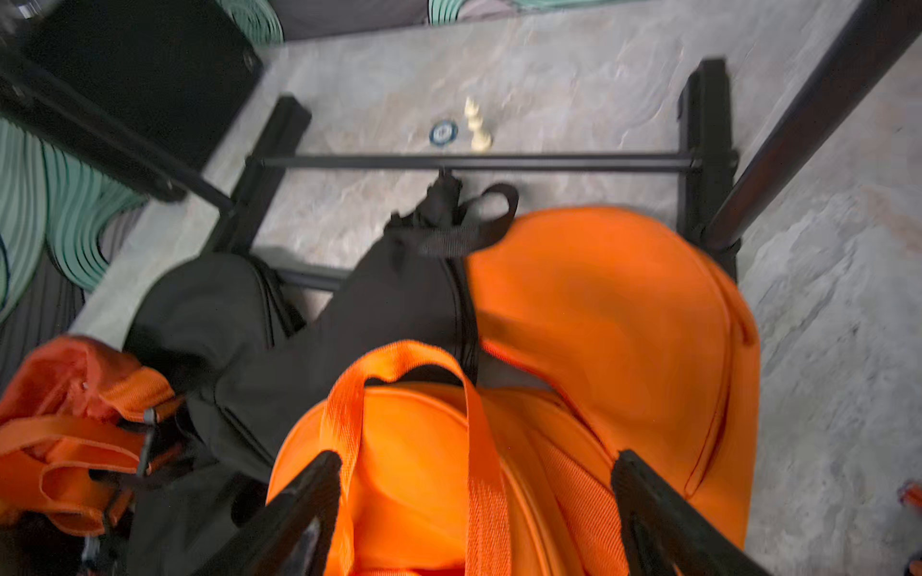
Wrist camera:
Comparing the strap at [392, 361] and the blue poker chip at [443, 133], the object at the greater distance from the gripper's fingertips is the blue poker chip.
Measured along the camera's axes, the move that sends the blue poker chip at [443, 133] to where the bag at [475, 474] is comes to 38 millimetres right, 287 millimetres down and 268 millimetres back.
